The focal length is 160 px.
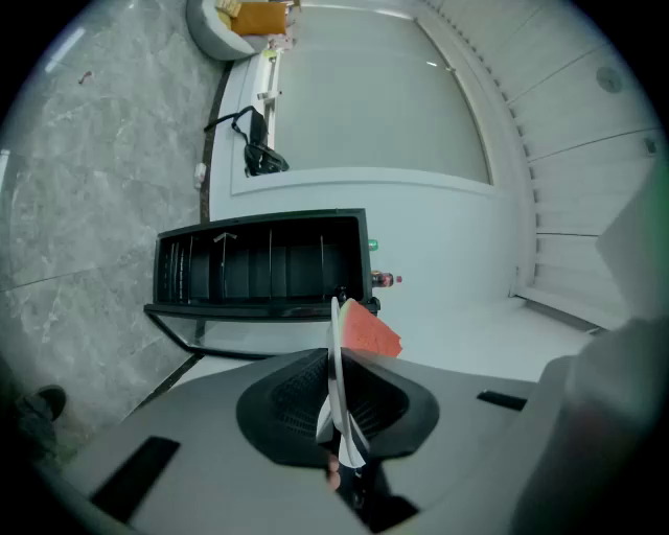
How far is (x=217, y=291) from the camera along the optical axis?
0.787m

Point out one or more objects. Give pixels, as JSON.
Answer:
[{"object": "slice", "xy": [368, 329]}, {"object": "plate", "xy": [335, 354]}]

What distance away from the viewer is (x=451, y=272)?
972mm

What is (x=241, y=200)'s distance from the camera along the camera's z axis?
0.914 metres

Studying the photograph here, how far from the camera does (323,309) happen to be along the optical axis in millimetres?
508

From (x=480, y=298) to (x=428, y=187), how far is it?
0.952 meters

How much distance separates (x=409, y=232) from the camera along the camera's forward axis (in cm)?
95.5

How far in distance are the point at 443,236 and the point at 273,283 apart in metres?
1.152

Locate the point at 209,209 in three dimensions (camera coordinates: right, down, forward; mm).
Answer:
(-881, -426, 917)

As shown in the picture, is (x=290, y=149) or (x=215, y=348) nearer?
(x=215, y=348)

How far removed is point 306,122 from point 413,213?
3.493 feet

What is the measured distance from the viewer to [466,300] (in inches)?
38.46

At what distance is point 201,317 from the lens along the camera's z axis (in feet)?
1.533

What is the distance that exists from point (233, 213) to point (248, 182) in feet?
0.758

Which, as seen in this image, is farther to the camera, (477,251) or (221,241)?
(477,251)

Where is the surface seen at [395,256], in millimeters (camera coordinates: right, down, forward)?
(392, -80, 956)

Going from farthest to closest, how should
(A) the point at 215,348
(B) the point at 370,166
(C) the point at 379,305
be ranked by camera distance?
(B) the point at 370,166, (A) the point at 215,348, (C) the point at 379,305

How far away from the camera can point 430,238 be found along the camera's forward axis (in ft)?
3.154
